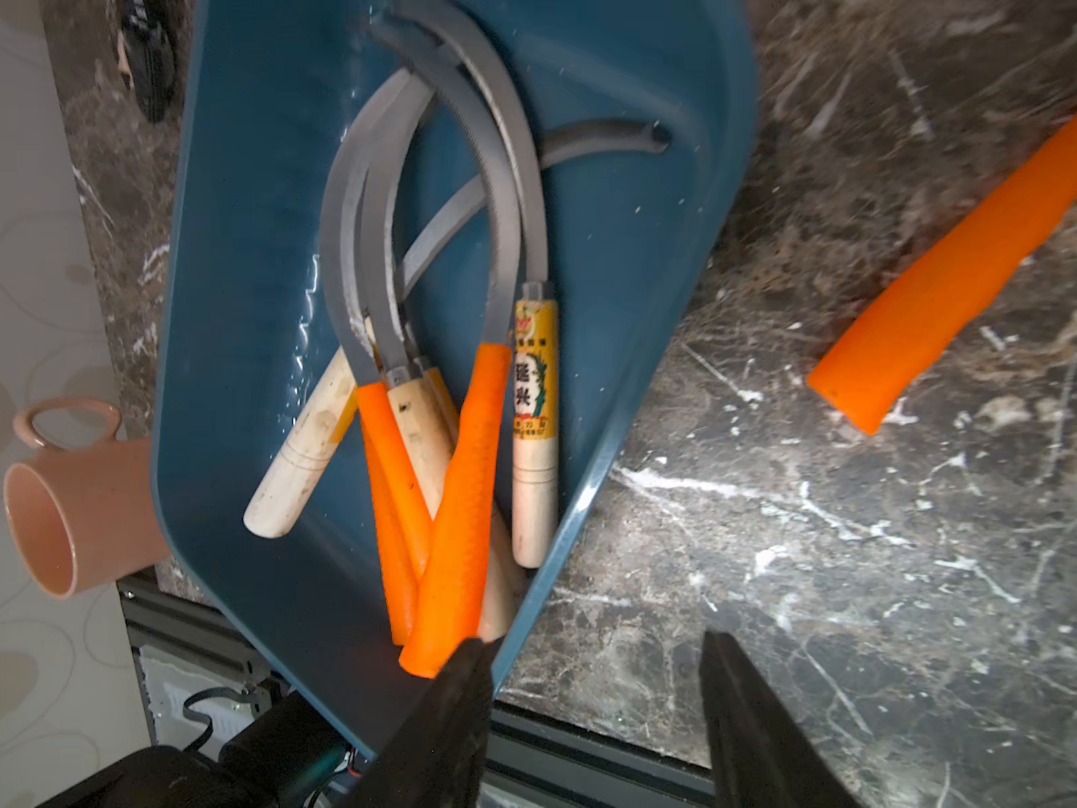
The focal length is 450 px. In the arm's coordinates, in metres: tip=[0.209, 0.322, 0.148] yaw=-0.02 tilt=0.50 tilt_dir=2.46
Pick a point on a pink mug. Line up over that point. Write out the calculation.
Pink mug: at (80, 503)
Going straight down, the gripper lands at: (710, 469)
Offset right in the picture: about -0.376 m
Offset up in the picture: about -0.044 m
Picture right, in the arm's axes = (cos(yaw), sin(yaw)) = (cos(-0.02), sin(-0.02)) = (1.000, -0.020)
Picture up, in the arm's axes = (-sin(yaw), cos(yaw)) = (0.020, 1.000)
Move = offset right * picture right + offset up * picture up = -0.376 * (1.000, -0.020) + (-0.044) * (0.020, 1.000) = (-0.377, -0.036) m
Target = tip + move = (0.209, 0.322) + (-0.377, -0.036) = (-0.168, 0.286) m
Distance to move = sqrt((-0.377)^2 + (-0.036)^2) = 0.379 m
Lined up before moving (within 0.02 m)? 0.379 >= 0.02, so no
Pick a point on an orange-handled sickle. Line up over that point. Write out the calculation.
Orange-handled sickle: at (905, 329)
Going straight down, the gripper lands at: (710, 469)
Offset right in the picture: about 0.070 m
Offset up in the picture: about 0.064 m
Picture right, in the arm's axes = (cos(yaw), sin(yaw)) = (cos(-0.02), sin(-0.02)) = (1.000, -0.020)
Picture up, in the arm's axes = (-sin(yaw), cos(yaw)) = (0.020, 1.000)
Move = offset right * picture right + offset up * picture up = 0.070 * (1.000, -0.020) + 0.064 * (0.020, 1.000) = (0.071, 0.063) m
Target = tip + move = (0.209, 0.322) + (0.071, 0.063) = (0.280, 0.385) m
Distance to move = sqrt(0.071^2 + 0.063^2) = 0.095 m
Lined up before moving (within 0.02 m)? 0.095 >= 0.02, so no
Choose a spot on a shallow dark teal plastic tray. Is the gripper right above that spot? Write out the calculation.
Shallow dark teal plastic tray: at (286, 69)
Going straight down, the gripper lands at: (710, 469)
Offset right in the picture: about -0.207 m
Offset up in the picture: about 0.180 m
Picture right, in the arm's axes = (cos(yaw), sin(yaw)) = (cos(-0.02), sin(-0.02)) = (1.000, -0.020)
Picture up, in the arm's axes = (-sin(yaw), cos(yaw)) = (0.020, 1.000)
Move = offset right * picture right + offset up * picture up = -0.207 * (1.000, -0.020) + 0.180 * (0.020, 1.000) = (-0.203, 0.184) m
Target = tip + move = (0.209, 0.322) + (-0.203, 0.184) = (0.006, 0.506) m
Distance to move = sqrt((-0.203)^2 + 0.184^2) = 0.274 m
Lined up (within 0.02 m)? 0.274 >= 0.02, so no
